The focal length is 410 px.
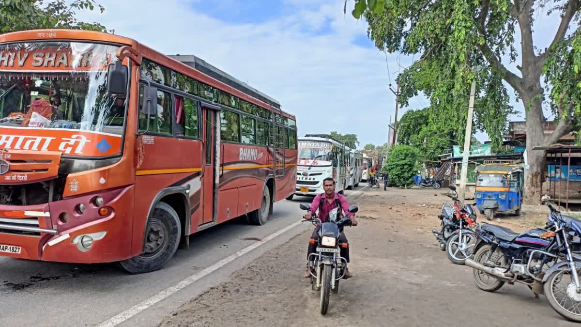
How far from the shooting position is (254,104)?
1011 cm

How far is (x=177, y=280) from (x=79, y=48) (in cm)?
317

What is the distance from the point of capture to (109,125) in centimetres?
488

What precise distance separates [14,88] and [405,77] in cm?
2614

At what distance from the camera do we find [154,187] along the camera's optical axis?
551 cm

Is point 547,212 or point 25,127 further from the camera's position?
point 547,212

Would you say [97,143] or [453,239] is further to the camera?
[453,239]

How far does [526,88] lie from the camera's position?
17.7 meters

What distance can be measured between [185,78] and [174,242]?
8.42ft

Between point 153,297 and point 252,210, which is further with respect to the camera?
point 252,210

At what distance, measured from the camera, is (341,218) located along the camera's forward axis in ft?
16.8

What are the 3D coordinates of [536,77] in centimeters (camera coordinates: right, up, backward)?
(1043, 366, -1747)

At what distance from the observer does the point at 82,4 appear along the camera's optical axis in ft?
31.6

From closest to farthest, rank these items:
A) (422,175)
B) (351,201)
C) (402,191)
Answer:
(351,201), (402,191), (422,175)

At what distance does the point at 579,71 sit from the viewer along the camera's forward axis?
1419 cm

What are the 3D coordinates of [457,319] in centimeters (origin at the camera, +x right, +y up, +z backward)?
(181, -168, -445)

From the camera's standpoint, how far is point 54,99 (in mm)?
4961

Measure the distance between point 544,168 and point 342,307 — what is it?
17940mm

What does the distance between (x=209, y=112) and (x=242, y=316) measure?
4.07 meters

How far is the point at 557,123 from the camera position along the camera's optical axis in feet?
59.4

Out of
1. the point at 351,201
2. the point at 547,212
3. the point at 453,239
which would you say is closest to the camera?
the point at 453,239

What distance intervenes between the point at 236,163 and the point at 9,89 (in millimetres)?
4184

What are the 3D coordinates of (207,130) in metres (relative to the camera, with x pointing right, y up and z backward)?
(-1.45, 0.59, -7.22)
